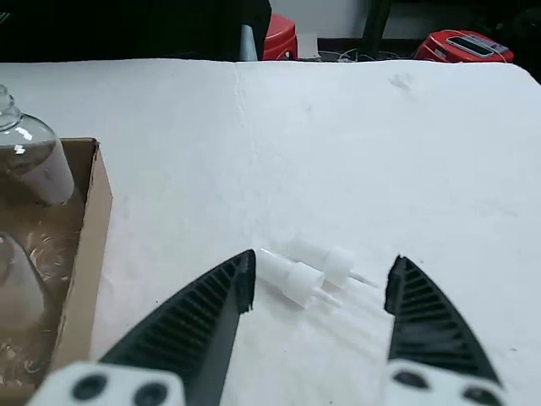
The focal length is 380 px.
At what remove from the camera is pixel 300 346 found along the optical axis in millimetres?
209

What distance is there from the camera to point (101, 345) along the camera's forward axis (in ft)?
0.659

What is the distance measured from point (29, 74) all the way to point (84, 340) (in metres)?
0.309

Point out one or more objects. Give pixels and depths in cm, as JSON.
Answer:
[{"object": "bench", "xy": [379, 152], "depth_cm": 33.1}]

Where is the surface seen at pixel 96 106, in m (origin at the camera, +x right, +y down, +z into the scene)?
(-0.151, -0.082, 0.346)

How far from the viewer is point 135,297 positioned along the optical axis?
221 mm

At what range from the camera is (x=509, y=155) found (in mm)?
341

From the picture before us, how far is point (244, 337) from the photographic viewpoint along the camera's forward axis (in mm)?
210

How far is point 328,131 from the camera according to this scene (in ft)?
1.134

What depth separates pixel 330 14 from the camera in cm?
167.5

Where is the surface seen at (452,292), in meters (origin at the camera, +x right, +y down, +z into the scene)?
(0.117, 0.058, 0.240)

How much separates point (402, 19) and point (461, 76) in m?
1.428

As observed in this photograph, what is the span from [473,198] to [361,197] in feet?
0.293

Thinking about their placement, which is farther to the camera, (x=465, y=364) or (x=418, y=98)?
(x=418, y=98)

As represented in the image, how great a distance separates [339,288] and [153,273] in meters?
0.113

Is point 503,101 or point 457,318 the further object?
point 503,101

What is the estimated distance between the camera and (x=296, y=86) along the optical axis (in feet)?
1.298

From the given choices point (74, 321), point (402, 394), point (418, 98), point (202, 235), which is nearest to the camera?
point (402, 394)
